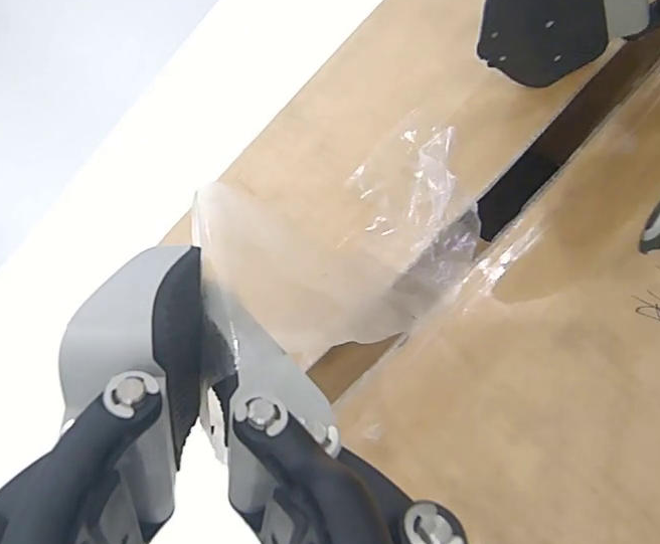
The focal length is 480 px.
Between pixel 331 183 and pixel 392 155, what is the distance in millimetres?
30

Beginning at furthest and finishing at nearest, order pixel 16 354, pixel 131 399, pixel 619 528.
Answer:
pixel 16 354
pixel 619 528
pixel 131 399

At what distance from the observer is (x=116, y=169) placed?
1.523ft

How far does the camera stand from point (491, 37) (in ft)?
0.695

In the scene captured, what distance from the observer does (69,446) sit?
2.96 inches

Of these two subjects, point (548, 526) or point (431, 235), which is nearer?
point (548, 526)

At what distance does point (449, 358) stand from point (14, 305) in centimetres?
43.1

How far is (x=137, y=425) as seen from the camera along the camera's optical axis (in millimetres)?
82

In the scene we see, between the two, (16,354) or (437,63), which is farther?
(16,354)

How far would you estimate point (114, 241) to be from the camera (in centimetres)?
44.2

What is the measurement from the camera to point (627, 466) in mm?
194

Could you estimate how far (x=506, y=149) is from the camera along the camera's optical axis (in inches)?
9.17

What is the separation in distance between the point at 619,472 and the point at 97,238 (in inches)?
16.85

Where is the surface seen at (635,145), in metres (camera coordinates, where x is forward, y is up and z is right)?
(0.224, 0.051, 0.121)

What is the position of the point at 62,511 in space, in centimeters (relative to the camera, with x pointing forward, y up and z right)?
(6.5, -3.7, -4.0)

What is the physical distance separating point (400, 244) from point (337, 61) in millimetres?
109

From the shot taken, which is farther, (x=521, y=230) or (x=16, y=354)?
(x=16, y=354)

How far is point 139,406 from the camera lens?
0.277 ft

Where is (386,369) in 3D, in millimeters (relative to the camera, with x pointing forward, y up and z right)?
(210, -40, 23)

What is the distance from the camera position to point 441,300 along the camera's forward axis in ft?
0.724

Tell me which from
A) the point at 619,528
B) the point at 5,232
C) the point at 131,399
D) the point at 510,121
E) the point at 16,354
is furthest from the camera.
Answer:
the point at 5,232

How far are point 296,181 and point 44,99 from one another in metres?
1.472

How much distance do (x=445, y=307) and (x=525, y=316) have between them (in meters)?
0.029
